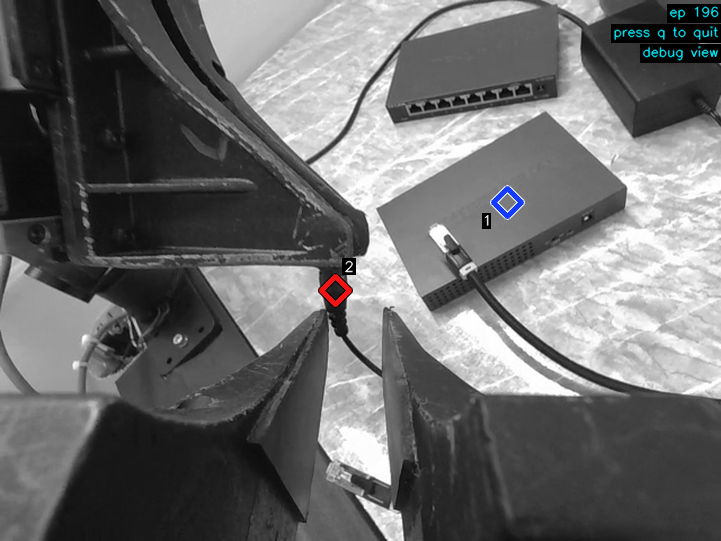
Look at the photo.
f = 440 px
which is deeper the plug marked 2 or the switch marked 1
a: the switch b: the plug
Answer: a: the switch
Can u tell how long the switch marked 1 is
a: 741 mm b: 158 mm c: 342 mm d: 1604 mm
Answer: b: 158 mm
